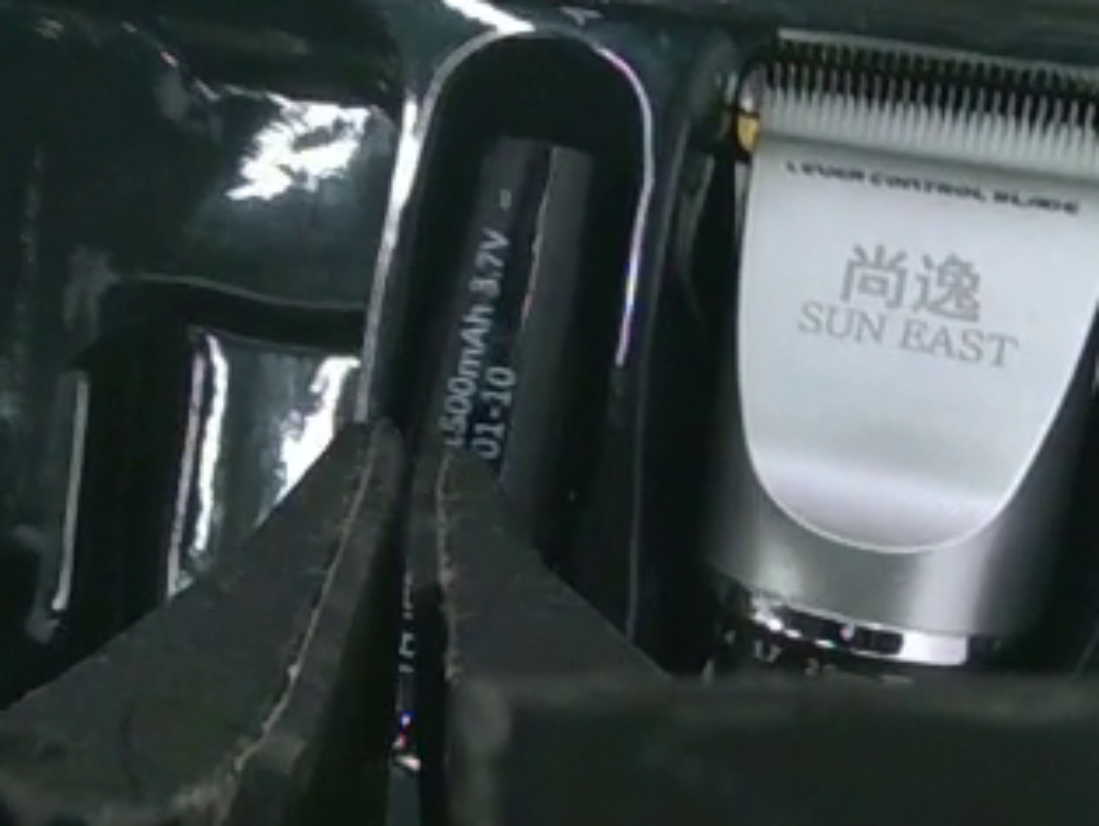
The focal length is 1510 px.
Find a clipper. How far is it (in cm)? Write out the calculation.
Pixel: (950, 176)
Edges: (737, 352), (1093, 376)
Size in the image = sqrt((1093 - 737)^2 + (376 - 352)^2) = 357 px
True size ≈ 3.5 cm
Depth = focal length * true size / size in the image = 1510 * 3.5 / 357 = 14.8 cm
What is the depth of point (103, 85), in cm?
21.7
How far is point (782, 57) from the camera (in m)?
0.155
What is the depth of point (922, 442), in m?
0.151
